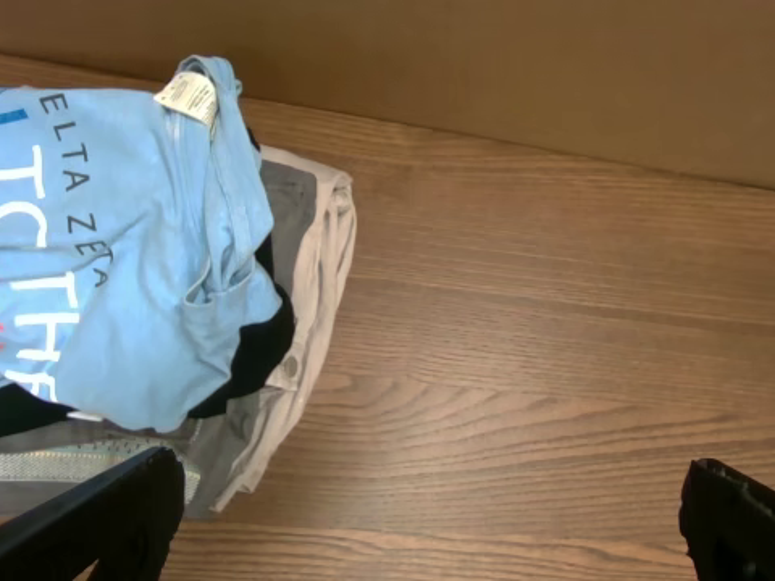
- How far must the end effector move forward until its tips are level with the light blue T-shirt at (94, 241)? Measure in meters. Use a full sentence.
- Ignoring sideways offset, the light blue T-shirt at (94, 241) is ahead of the fingertips along the gripper's pointing direction by 0.204 meters.
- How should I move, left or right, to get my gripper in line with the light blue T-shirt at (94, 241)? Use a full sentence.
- To grasp the light blue T-shirt at (94, 241), the jaws have to slide left.
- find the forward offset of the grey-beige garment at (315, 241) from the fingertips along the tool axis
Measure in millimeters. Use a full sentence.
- The gripper's remaining advance to be level with the grey-beige garment at (315, 241) is 325 millimeters.
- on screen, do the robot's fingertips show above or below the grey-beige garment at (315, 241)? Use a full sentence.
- In the picture, the robot's fingertips are below the grey-beige garment at (315, 241).
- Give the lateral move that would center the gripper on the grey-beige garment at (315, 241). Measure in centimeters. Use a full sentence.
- Relative to the jaws, the side-to-side position of the grey-beige garment at (315, 241) is 9.6 centimeters to the left.
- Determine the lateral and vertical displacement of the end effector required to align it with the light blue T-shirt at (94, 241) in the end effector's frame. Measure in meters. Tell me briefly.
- It's 0.191 meters to the left and 0.031 meters down.
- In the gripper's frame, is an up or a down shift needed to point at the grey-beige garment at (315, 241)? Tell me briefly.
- Move down.
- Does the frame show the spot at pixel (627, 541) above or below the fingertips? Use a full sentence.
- The spot at pixel (627, 541) appears below the fingertips in the frame.
